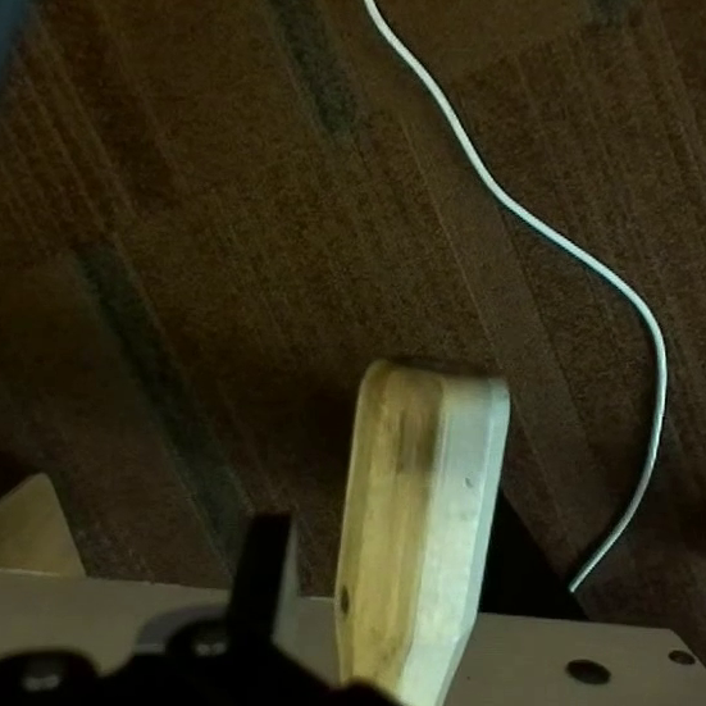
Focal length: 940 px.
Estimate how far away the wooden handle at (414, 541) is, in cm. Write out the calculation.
Physical span ≈ 3.5 cm
Opposite edges: (342, 530), (486, 552)
Span in the image = √((486 - 342)² + (552 - 530)²) = 146 px
Distance = focal length × physical span / span in the image = 940 × 3.5 / 146 = 22.5 cm
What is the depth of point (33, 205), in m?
0.997
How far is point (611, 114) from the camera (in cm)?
102.9
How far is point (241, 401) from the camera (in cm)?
106.8
